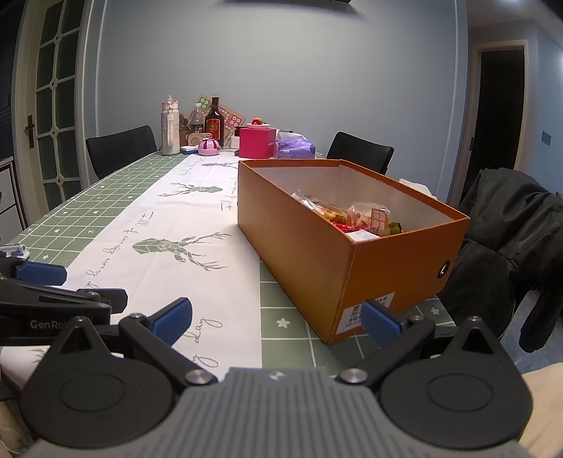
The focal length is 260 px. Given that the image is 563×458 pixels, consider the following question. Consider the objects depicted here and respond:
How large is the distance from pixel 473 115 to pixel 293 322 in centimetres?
310.0

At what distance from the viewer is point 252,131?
36.75 inches

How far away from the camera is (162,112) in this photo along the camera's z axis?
3.026 ft

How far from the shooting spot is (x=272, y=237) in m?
0.320

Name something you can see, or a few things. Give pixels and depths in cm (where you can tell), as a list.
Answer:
- open orange cardboard box [317, 243]: 23.0 cm
- dark jacket [510, 240]

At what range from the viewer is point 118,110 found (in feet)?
3.640

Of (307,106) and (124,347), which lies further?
(307,106)

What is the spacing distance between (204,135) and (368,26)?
1010 mm

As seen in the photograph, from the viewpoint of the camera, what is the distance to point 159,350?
0.214 feet

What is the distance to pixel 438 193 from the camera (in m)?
1.392

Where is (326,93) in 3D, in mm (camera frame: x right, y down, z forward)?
(236, -705, 1135)

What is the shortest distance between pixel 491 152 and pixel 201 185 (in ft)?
9.868

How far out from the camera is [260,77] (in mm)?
1093

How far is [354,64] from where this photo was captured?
1062 mm

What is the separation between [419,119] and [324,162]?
3.649ft

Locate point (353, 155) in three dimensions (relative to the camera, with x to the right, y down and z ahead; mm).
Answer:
(288, -318, 951)

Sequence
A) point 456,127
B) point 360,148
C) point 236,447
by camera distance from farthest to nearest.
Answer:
point 456,127 → point 360,148 → point 236,447

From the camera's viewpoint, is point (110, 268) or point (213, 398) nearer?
point (213, 398)
